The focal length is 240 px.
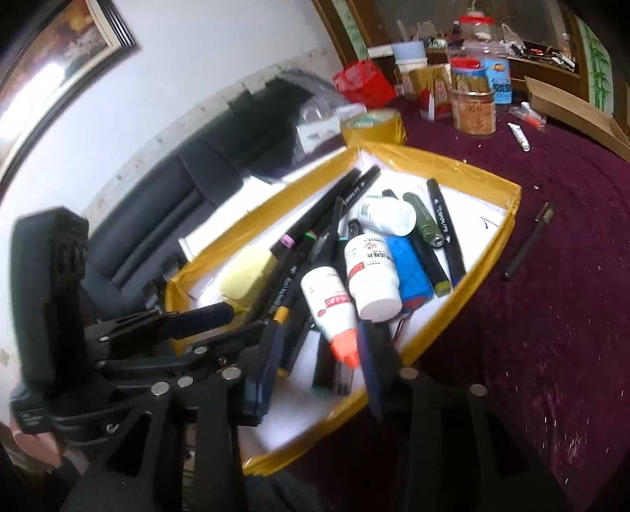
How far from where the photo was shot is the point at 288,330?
0.18 m

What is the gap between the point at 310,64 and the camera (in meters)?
1.27

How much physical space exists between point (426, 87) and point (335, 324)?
0.45m

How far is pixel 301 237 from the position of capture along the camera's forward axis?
24.3cm

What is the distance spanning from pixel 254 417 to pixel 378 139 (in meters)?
0.38

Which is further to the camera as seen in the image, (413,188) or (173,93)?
(173,93)

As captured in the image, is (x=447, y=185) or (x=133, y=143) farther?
(x=133, y=143)

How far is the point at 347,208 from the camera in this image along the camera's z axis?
0.27 metres

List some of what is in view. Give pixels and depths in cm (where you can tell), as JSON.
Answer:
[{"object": "worktop", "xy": [551, 315]}, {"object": "clear plastic jar", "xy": [473, 108]}, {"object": "glue bottle", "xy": [329, 299], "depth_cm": 15.3}]

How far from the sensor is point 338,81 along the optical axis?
96.6 centimetres

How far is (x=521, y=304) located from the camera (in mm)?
142

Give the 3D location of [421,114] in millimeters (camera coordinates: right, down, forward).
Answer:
(216, -312, 394)

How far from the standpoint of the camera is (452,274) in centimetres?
16.5

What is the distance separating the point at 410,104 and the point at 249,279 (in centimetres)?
49.2

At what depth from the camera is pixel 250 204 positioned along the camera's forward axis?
368 mm

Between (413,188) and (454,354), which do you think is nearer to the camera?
(454,354)

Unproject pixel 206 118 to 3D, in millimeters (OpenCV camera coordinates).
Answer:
(-613, -823, 1069)

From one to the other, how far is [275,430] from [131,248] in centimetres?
115.0
